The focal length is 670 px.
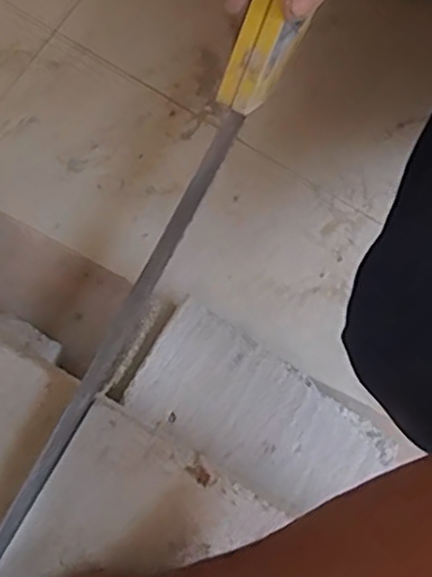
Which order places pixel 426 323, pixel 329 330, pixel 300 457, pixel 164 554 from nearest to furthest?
1. pixel 426 323
2. pixel 164 554
3. pixel 300 457
4. pixel 329 330

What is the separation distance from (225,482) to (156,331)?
137 mm

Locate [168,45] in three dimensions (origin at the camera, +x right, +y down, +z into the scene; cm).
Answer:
(-4.7, -24.1, 64.4)

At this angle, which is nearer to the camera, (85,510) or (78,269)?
(85,510)

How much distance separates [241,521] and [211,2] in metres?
0.479

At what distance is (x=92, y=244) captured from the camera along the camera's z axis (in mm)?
612

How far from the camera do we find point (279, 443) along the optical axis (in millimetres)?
512

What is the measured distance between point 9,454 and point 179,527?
0.116 m

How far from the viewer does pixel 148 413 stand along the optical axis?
51.5cm

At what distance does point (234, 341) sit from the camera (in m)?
0.527

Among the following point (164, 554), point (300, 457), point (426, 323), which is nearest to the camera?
point (426, 323)

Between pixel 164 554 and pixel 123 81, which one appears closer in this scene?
pixel 164 554

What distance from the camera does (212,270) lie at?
61.8 cm

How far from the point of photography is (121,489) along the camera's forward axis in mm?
435

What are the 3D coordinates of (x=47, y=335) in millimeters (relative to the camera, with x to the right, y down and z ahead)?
(-146, 40, 577)

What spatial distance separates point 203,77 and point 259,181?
11.6 centimetres

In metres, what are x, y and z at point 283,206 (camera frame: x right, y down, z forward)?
(0.062, -0.077, 0.628)

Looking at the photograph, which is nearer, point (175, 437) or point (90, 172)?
point (175, 437)

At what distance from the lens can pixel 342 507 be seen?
1.097 feet

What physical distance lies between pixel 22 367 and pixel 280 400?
0.194m

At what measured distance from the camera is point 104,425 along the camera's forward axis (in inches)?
17.32

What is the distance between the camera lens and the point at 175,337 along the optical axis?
52.4 cm

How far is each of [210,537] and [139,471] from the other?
59 millimetres
